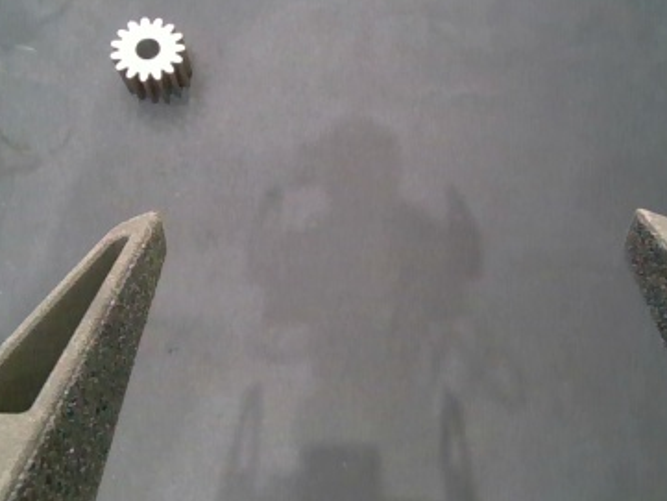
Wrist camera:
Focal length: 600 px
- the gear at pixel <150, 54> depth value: 35.5 centimetres
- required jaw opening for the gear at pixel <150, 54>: 4.2 centimetres
